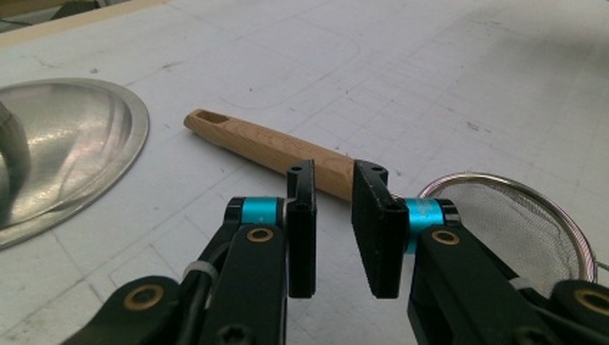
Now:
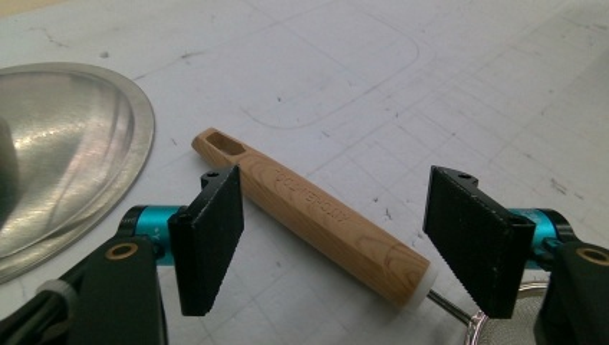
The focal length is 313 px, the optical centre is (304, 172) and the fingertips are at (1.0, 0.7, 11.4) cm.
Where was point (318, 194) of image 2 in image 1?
[291, 139]
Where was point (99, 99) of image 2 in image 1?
[95, 102]
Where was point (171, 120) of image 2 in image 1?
[162, 111]
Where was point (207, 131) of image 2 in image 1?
[195, 111]
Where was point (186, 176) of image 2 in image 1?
[181, 147]
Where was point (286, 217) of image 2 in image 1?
[267, 158]
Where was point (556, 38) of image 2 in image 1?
[463, 32]
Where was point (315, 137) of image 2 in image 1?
[283, 112]
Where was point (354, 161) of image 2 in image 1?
[317, 125]
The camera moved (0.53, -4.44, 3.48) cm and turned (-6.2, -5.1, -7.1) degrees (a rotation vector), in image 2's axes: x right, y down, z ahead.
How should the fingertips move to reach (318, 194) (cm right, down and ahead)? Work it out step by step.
Match in image 1: (291, 139)
Lens distortion: small
With the camera's turn undone = (291, 139) rotated by (6.2, 5.1, 7.1) degrees = (325, 105)
Shift in y = 105 − 194 = -89 px
Pixels from centre = 105 − 172 = -67 px
Depth = (focal length × move down − pixels from centre × move ahead) / shift = (313 × (-4.44) − (-67) × 3.48) / (-89) = (-1389.72 − (-233.16)) / (-89) = -1156.56 / (-89) = 13.0 cm
Right of the camera = (x − centre x) × depth / focal length = (318 − 304) × 13.0 / 313 = 0.6 cm
Down from the camera = (y − centre y) × depth / focal length = (194 − 172) × 13.0 / 313 = 0.9 cm
Offset = (right, down, depth) − fingertips = (0.6, 0.9, 13.0) − (1.0, 0.7, 11.4) = (-0.4, 0.2, 1.6) cm
Between the fingers? no
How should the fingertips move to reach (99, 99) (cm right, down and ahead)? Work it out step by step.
Match in image 1: (95, 102)
Lens distortion: small
With the camera's turn undone = (95, 102) rotated by (6.2, 5.1, 7.1) degrees = (139, 47)
Shift in y = 47 − 99 = -52 px
Pixels from centre = 47 − 172 = -125 px
Depth = (focal length × move down − pixels from centre × move ahead) / shift = (313 × (-4.44) − (-125) × 3.48) / (-52) = (-1389.72 − (-435)) / (-52) = -954.72 / (-52) = 18.4 cm
Right of the camera = (x − centre x) × depth / focal length = (99 − 304) × 18.4 / 313 = -12.1 cm
Down from the camera = (y − centre y) × depth / focal length = (99 − 172) × 18.4 / 313 = -4.3 cm
Offset = (right, down, depth) − fingertips = (-12.1, -4.3, 18.4) − (1.0, 0.7, 11.4) = (-13.1, -5.0, 7.0) cm
Between the fingers? no
